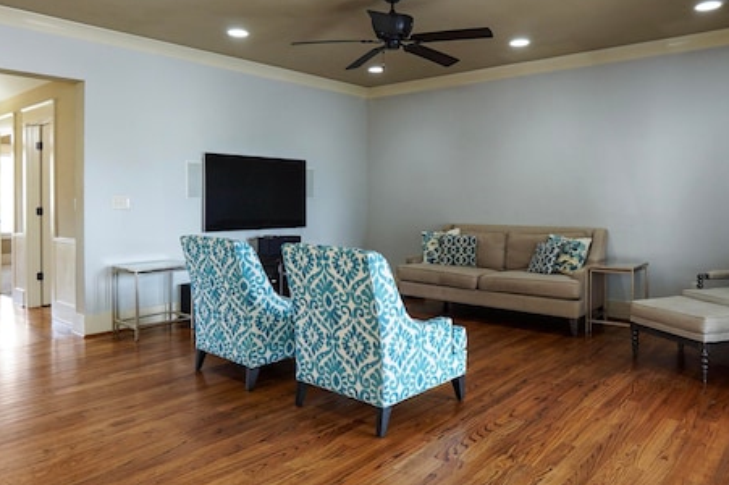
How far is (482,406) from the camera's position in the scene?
3509 millimetres

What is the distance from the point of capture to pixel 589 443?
2.98 m

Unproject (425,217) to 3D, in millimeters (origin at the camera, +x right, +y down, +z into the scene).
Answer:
(794, -333, 7371)

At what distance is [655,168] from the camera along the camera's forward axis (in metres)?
5.54

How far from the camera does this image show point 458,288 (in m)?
5.96

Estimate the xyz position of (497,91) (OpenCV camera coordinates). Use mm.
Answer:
(1553, -1775, 6588)

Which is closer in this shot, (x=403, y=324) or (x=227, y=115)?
(x=403, y=324)

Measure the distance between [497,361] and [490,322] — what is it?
4.69 ft

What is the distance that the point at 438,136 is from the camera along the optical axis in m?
7.16

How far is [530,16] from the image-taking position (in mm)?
4650

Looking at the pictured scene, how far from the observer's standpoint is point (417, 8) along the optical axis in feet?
14.5

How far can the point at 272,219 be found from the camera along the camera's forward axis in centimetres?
671

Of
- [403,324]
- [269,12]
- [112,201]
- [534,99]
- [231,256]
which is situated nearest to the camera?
[403,324]

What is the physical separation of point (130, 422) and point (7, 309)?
4.41 metres

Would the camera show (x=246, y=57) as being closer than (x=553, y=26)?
No

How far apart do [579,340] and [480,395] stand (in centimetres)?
185

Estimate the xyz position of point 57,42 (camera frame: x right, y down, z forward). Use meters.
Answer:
(-2.63, -1.72, 4.85)

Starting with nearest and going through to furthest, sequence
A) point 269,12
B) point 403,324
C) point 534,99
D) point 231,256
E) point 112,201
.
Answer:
point 403,324, point 231,256, point 269,12, point 112,201, point 534,99

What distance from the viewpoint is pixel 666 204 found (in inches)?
216

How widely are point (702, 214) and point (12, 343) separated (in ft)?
20.7

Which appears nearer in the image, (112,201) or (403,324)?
(403,324)

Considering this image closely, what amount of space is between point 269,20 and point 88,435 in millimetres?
3392

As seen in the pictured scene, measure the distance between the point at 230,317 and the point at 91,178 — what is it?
2347 mm
